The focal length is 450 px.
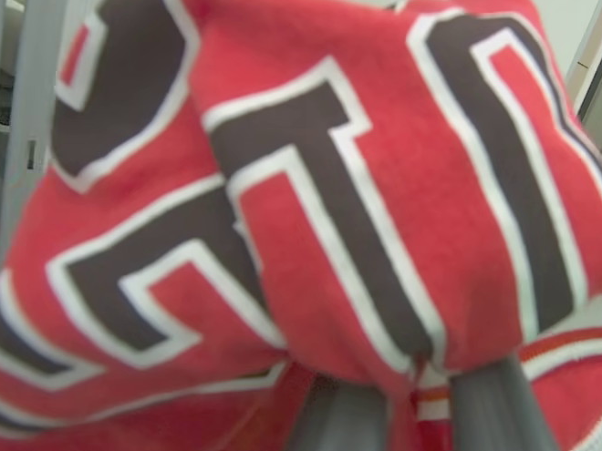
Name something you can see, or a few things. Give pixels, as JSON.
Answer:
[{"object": "red jersey", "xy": [333, 196]}]

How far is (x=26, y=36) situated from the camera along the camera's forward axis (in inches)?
20.91

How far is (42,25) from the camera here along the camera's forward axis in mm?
530

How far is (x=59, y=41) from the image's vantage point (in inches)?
21.34

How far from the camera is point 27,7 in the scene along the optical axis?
0.518m
